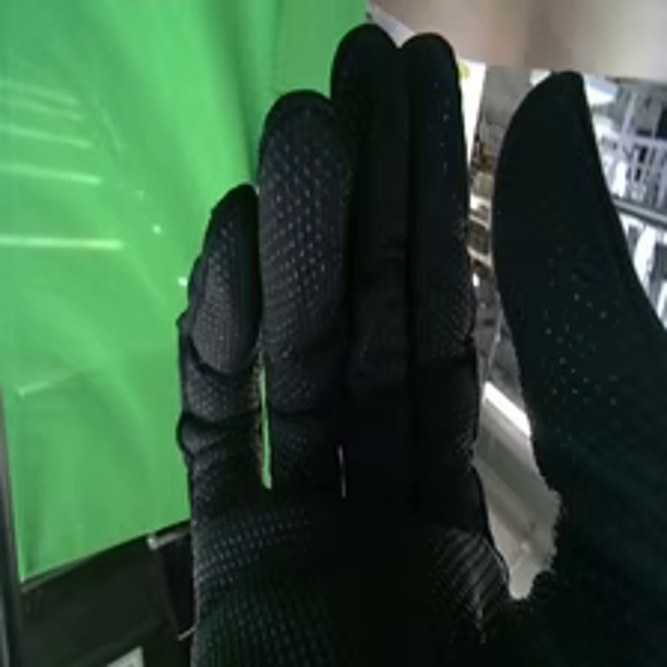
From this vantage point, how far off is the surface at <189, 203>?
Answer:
0.990 m
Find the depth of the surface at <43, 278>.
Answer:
0.823 m
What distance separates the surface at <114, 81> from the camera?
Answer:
0.828 m
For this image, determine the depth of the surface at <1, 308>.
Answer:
0.788 m
